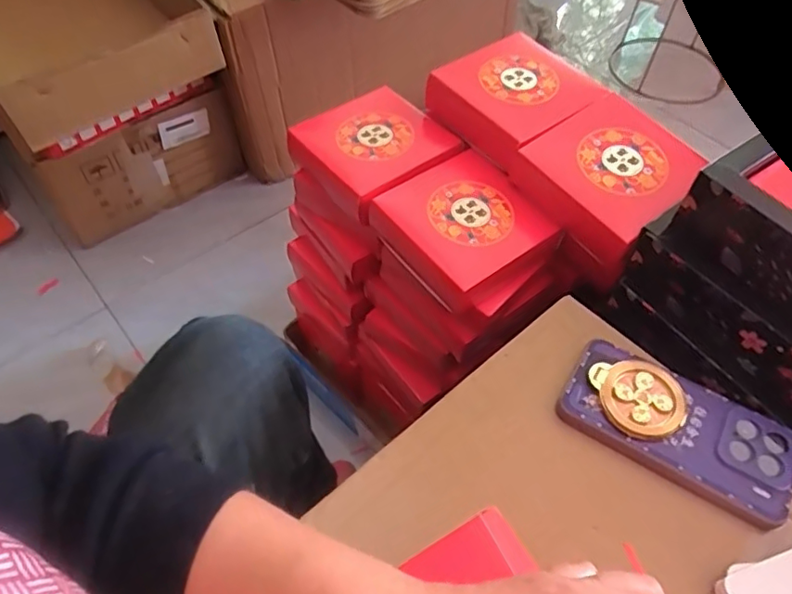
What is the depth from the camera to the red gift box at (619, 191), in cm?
51.2
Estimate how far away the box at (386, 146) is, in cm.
58.9
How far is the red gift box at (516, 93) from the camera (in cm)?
57.0
